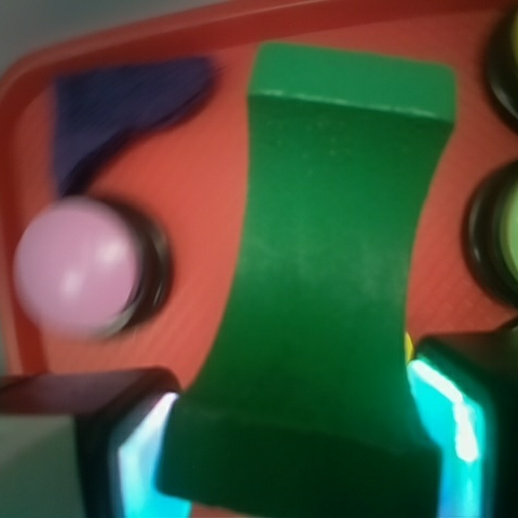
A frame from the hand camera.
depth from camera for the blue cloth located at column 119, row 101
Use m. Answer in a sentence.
The blue cloth located at column 119, row 101 sits 0.200 meters from the camera.
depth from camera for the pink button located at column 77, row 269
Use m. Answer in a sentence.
The pink button located at column 77, row 269 sits 0.183 meters from the camera.
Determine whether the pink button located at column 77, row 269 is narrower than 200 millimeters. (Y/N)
Y
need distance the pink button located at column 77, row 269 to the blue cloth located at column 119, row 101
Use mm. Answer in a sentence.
As the crow flies, the pink button located at column 77, row 269 to the blue cloth located at column 119, row 101 is 99 millimeters.
